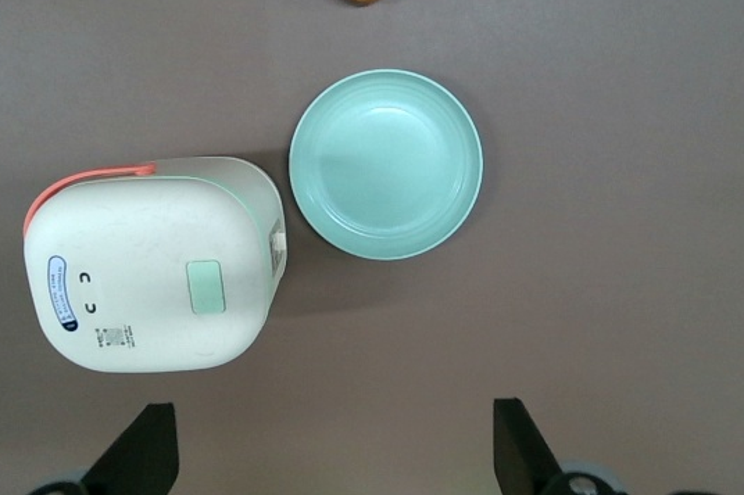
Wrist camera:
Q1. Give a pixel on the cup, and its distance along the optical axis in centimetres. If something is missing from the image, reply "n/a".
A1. n/a

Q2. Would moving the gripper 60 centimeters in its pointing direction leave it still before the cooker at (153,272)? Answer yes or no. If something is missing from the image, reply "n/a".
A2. No

